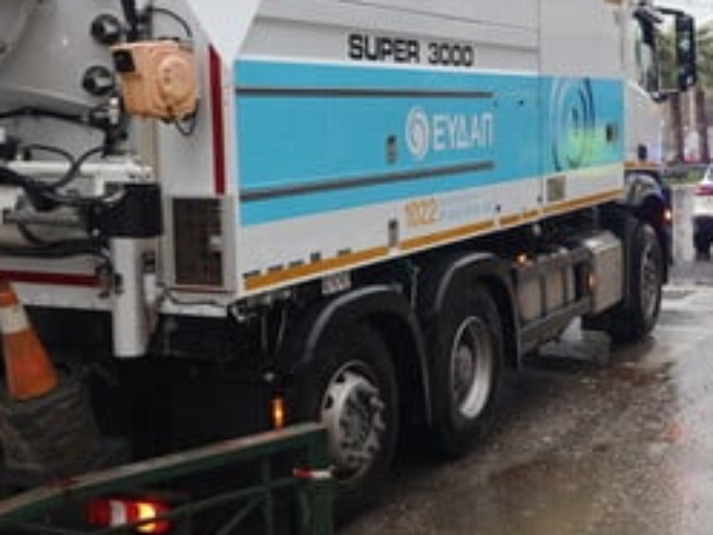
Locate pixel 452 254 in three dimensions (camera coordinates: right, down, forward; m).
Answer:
(0.53, -0.07, 6.90)

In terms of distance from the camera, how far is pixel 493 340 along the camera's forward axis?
7156mm

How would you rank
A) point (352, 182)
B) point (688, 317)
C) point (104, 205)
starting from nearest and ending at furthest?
point (104, 205) → point (352, 182) → point (688, 317)

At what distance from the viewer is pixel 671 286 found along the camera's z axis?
13.9 metres

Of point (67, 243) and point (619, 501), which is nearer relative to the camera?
point (67, 243)

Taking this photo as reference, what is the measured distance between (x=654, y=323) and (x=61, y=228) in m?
6.82

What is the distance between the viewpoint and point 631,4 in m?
9.84

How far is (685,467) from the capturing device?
6.51 m

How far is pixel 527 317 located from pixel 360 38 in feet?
8.75

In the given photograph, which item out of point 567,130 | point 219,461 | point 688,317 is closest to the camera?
point 219,461

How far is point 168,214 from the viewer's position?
192 inches

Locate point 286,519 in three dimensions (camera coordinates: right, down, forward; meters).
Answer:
(-0.32, 1.17, 5.94)

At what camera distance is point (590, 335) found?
35.1 ft

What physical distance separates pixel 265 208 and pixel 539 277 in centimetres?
327

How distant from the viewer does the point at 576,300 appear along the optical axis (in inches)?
339

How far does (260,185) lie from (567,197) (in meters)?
3.84

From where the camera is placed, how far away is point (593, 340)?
1042cm

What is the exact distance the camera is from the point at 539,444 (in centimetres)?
717

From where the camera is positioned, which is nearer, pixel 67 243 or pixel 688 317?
pixel 67 243

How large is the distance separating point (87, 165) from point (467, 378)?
2.86 m

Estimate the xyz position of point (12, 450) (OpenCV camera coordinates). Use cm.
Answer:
(-127, 67, 477)

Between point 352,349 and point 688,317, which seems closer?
point 352,349

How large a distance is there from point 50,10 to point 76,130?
1.58 feet
